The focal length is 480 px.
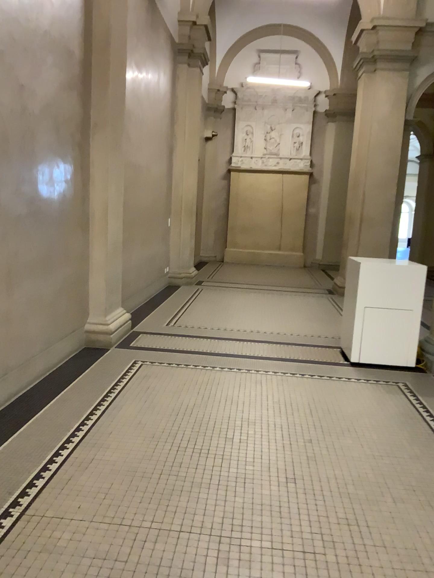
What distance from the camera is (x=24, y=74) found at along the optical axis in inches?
127

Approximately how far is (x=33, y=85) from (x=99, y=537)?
290 centimetres

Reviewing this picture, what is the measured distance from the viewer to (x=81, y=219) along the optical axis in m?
4.52

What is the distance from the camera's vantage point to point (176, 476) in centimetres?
252

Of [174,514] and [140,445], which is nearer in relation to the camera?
[174,514]

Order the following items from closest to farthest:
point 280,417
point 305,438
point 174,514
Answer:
1. point 174,514
2. point 305,438
3. point 280,417

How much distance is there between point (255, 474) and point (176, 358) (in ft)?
6.60

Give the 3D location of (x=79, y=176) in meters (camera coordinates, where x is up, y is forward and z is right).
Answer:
(1.01, 4.38, -1.26)

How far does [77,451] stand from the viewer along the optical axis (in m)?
2.73

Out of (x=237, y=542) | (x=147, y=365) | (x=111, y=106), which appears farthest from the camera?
(x=111, y=106)

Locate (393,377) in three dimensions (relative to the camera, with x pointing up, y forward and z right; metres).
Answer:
(-0.80, 4.32, 1.57)

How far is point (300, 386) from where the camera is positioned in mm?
3988

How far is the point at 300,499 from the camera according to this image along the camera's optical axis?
238cm

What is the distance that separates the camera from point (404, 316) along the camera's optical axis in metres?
4.57

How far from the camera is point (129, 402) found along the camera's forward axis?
3457mm

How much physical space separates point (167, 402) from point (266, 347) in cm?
163

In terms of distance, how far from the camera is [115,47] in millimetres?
4617

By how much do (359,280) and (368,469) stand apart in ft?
7.34

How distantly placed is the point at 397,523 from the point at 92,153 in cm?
391

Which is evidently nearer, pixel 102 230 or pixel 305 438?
pixel 305 438

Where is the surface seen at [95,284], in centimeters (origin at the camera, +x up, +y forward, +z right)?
(3, 483, -123)

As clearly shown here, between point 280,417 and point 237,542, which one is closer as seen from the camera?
point 237,542

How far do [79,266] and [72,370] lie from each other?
1018mm
